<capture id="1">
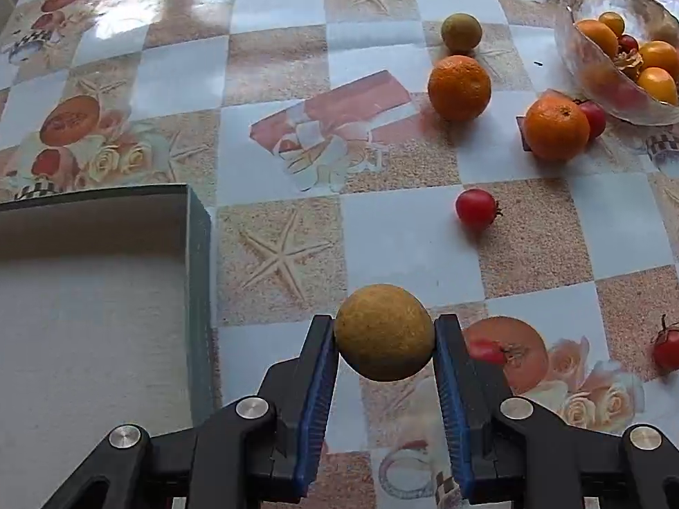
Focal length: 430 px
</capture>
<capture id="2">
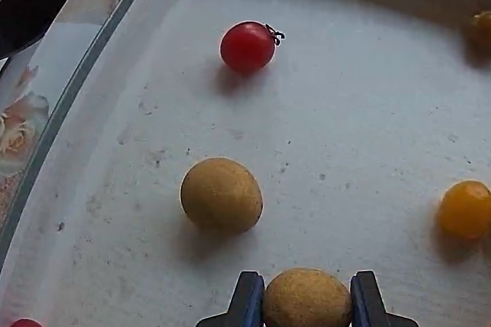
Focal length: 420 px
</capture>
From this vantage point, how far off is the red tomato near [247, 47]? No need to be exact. It's about 0.16 meters away.
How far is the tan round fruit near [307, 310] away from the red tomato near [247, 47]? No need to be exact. Estimated: 0.11 meters.
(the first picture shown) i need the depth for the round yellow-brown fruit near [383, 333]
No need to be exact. 0.11 meters.
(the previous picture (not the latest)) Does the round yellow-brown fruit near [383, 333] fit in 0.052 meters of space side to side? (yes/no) Yes.
